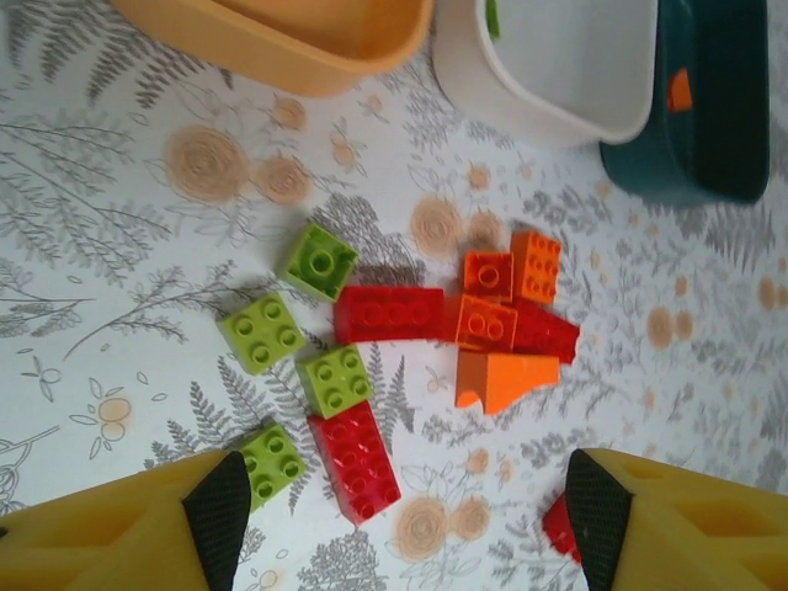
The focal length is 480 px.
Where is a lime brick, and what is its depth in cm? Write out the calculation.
Position in the image: (261, 333)
Endpoints: (234, 351), (292, 318)
Size in the image = √((292 - 234)² + (351 - 318)²) = 67 px
Actual size ≈ 3.3 cm
Depth = focal length × actual size / size in the image = 480 × 3.3 / 67 = 23.6 cm
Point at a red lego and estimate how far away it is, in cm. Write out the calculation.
Position in the image: (349, 440)
Endpoints: (339, 414), (375, 514)
Size in the image = √((375 - 339)² + (514 - 414)²) = 106 px
Actual size ≈ 5.9 cm
Depth = focal length × actual size / size in the image = 480 × 5.9 / 106 = 26.7 cm
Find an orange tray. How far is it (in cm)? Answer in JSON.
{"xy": [310, 48], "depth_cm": 21.1}
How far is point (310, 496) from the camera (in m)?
0.27
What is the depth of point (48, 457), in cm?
21.1
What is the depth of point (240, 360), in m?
0.25
